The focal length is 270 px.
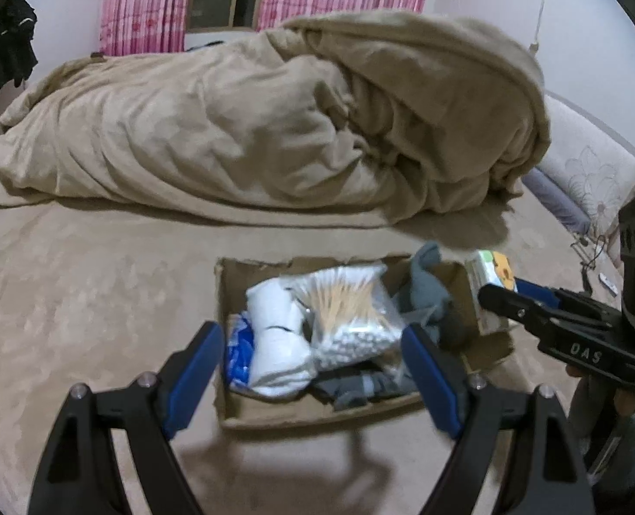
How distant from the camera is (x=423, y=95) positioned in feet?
0.849

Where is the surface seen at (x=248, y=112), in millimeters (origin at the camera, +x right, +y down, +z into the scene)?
(-78, -167, 267)

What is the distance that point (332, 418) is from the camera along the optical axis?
144 mm

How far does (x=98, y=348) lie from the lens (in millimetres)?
175

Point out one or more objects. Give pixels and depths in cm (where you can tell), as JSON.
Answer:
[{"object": "white roll", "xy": [277, 341], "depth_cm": 17.6}, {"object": "bed", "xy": [73, 280]}, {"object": "heaped beige duvet", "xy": [268, 121], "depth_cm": 26.8}, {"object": "blue packet", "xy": [237, 354], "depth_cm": 18.8}, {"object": "box", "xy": [268, 415]}]

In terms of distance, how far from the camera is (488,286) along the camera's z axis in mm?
160

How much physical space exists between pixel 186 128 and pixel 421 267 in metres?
0.312

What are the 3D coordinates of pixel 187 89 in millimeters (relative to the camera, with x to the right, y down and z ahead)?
(-177, -233, 280)

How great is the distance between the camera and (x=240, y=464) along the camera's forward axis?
0.147m

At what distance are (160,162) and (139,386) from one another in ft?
0.999

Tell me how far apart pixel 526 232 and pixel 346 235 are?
1.754 ft

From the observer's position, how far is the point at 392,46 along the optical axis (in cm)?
23.7

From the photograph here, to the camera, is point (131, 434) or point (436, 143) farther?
point (436, 143)

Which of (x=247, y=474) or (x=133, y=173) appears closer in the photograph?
(x=247, y=474)

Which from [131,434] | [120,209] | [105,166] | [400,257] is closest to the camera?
[131,434]

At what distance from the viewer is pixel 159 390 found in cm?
6.8

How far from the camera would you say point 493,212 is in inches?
22.11

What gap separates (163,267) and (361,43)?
1.212 feet
